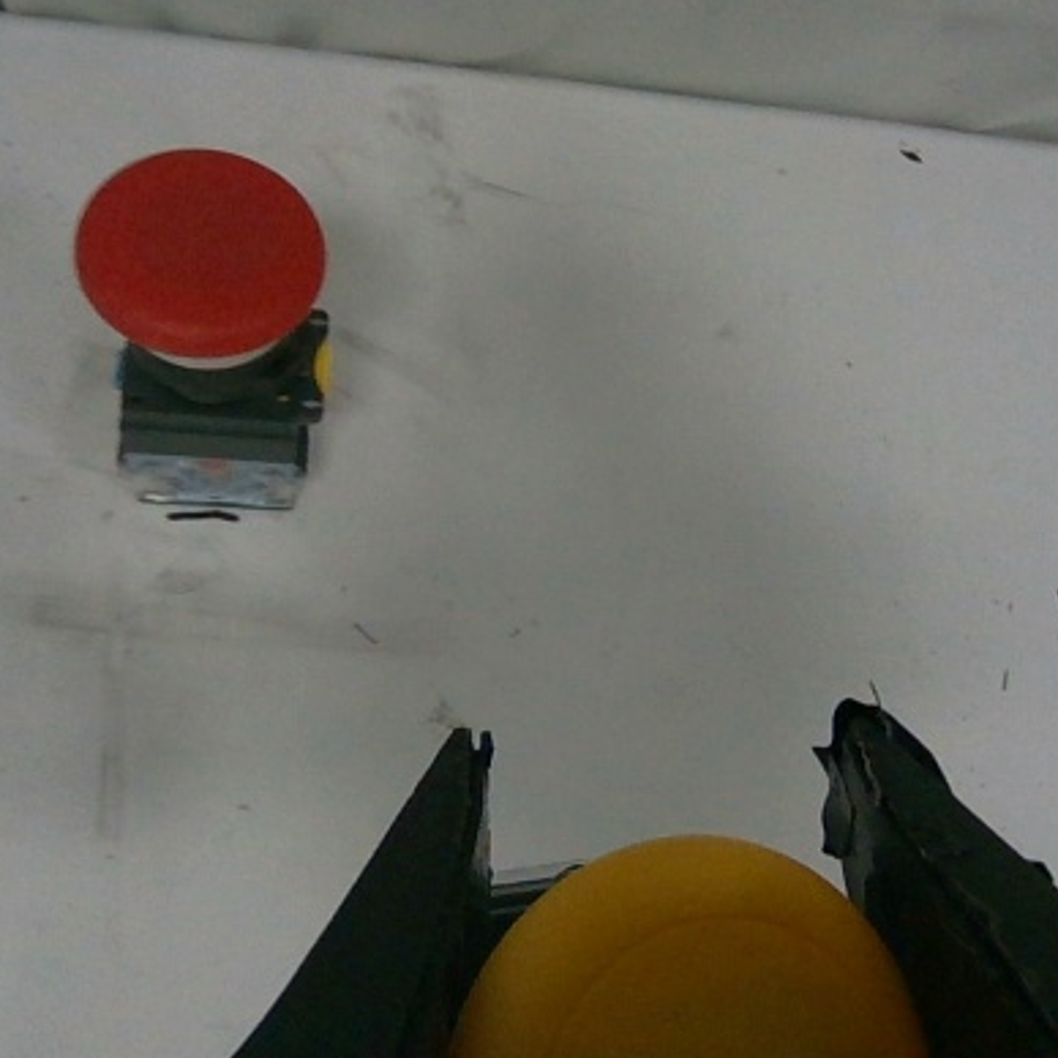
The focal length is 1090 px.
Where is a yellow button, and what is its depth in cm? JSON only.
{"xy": [691, 993], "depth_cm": 7.3}
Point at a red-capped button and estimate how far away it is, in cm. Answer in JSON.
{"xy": [205, 325], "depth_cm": 16.9}
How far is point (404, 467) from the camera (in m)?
0.248
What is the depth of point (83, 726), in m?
0.211
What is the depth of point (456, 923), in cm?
7.5
